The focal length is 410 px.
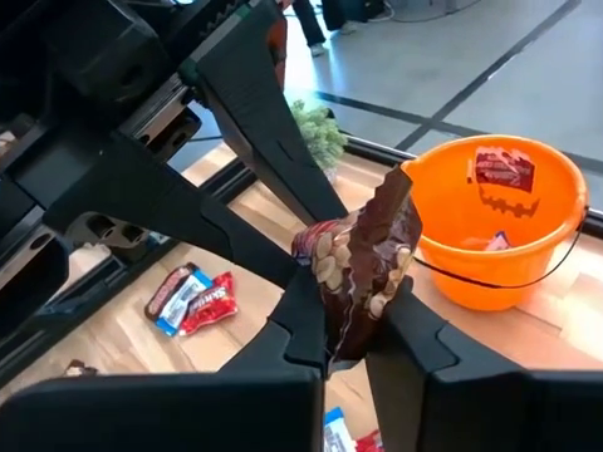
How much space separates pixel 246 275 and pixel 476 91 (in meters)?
2.15

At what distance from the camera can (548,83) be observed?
2.11 meters

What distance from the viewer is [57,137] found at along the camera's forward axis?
0.10 meters

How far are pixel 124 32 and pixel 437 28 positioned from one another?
3394mm

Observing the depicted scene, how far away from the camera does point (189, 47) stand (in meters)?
0.11

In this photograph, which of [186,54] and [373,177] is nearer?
[186,54]

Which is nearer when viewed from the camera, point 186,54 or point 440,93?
point 186,54

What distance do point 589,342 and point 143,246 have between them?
24.39 inches

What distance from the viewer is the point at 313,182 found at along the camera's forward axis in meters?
0.12

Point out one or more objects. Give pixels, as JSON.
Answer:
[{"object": "orange pail", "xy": [509, 239]}]

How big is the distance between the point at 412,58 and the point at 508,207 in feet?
8.66

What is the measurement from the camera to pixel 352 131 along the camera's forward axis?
2.35 meters

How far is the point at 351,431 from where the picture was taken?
39.3cm

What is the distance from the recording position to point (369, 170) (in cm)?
66.5

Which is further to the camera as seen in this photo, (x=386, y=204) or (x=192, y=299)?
(x=192, y=299)

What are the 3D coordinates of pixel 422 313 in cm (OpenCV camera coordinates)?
(2.3, 1.7, 7.8)

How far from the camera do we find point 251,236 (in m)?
0.12

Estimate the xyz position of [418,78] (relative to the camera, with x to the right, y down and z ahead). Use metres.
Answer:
(0.747, -0.936, 2.555)
